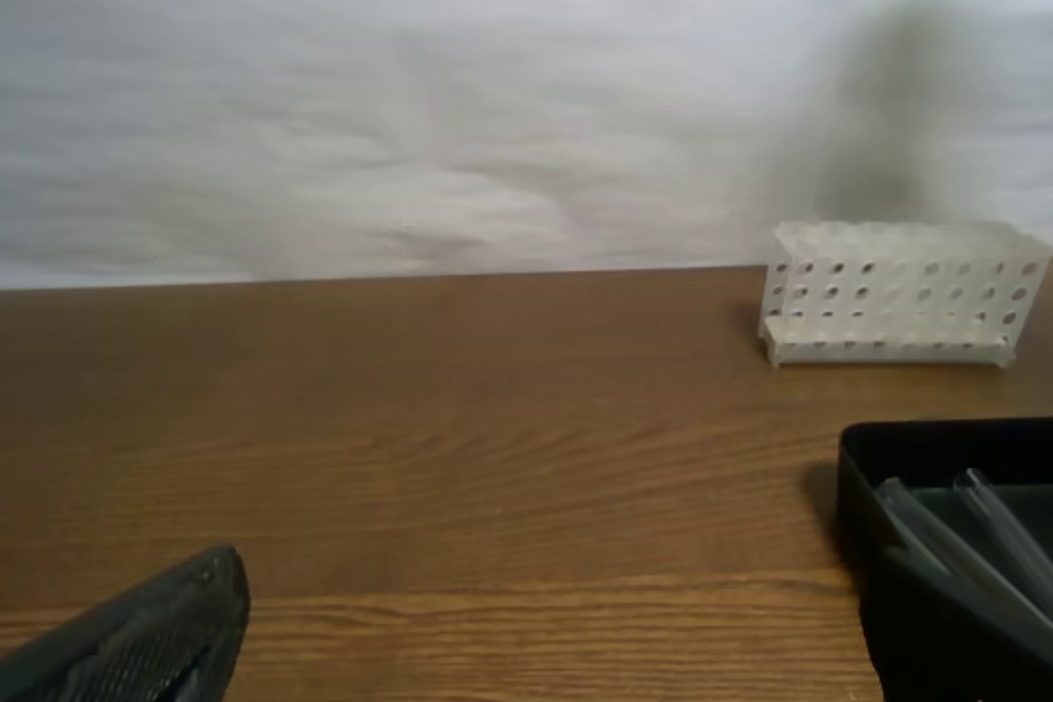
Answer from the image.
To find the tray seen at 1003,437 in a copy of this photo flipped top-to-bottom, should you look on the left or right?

Right.

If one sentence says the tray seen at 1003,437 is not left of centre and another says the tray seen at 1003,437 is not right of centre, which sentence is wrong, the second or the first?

The second.

